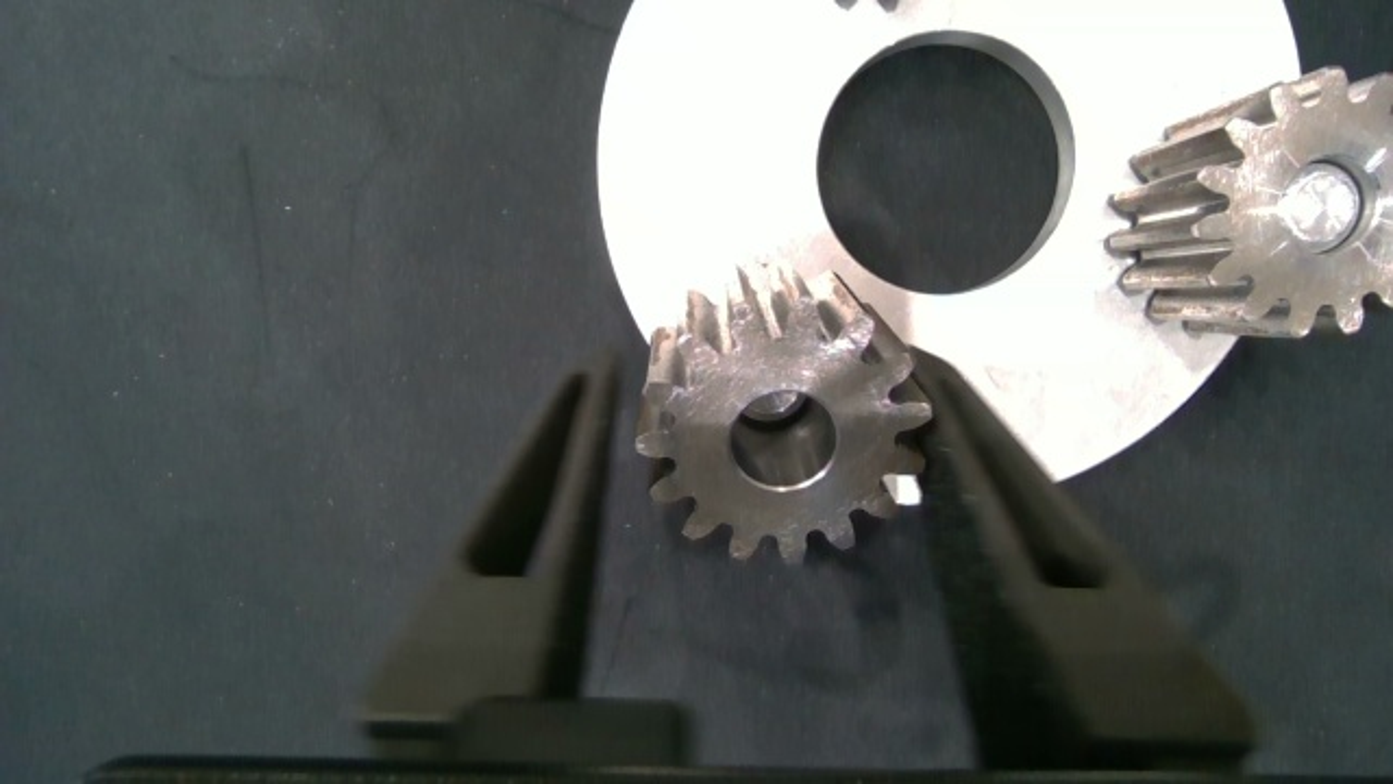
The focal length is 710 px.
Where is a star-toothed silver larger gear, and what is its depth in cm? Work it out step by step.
Location: (752, 460)
Edge pixels: (645, 394), (897, 433)
Size in the image = √((897 - 645)² + (433 - 394)²) = 255 px
True size ≈ 3.7 cm
Distance = focal length · true size / size in the image = 710 · 3.7 / 255 = 10.3 cm
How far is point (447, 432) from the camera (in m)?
0.156
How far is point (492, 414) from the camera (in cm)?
15.5
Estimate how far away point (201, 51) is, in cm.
14.7
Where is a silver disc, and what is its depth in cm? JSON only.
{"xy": [732, 68], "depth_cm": 13.6}
